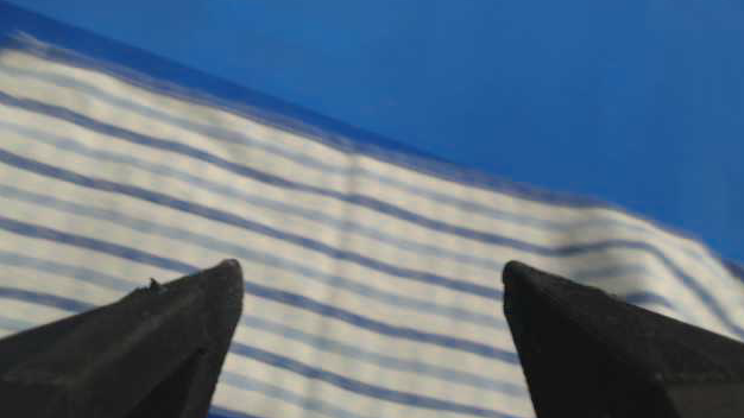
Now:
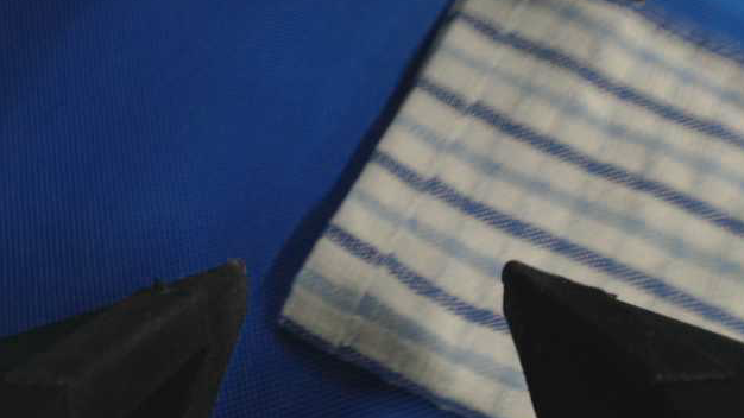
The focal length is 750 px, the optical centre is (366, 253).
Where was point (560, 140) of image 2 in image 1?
[59, 167]
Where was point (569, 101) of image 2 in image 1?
[68, 139]
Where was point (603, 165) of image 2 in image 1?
[91, 179]
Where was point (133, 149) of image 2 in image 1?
out of view
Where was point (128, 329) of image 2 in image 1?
on the gripper
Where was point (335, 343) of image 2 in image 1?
out of view
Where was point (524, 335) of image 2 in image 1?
on the gripper
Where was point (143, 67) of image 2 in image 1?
out of view
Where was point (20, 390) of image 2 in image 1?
on the gripper
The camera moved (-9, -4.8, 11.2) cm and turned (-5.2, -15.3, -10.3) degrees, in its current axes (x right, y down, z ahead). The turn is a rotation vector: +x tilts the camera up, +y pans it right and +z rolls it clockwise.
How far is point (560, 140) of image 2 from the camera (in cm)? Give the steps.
In image 1: (59, 167)
Lens distortion: small
Without the rotation = (59, 167) rotated by (5.2, 15.3, 10.3) degrees = (295, 71)
Shift in x = 295 - 560 = -265 px
Pixels from centre = 295 - 366 = -71 px
Depth = (focal length × move right - pixels from centre × move ahead) / shift = (750 × (-9) - (-71) × 11.2) / (-265) = (-6750 - (-795.2)) / (-265) = -5954.8 / (-265) = 22.5 cm
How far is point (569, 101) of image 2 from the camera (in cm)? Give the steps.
In image 1: (68, 139)
Lens distortion: small
Without the rotation = (68, 139) rotated by (5.2, 15.3, 10.3) degrees = (307, 45)
Shift in x = 307 - 569 = -262 px
Pixels from centre = 307 - 366 = -59 px
Depth = (focal length × move right - pixels from centre × move ahead) / shift = (750 × (-9) - (-59) × 11.2) / (-262) = (-6750 - (-660.8)) / (-262) = -6089.2 / (-262) = 23.2 cm
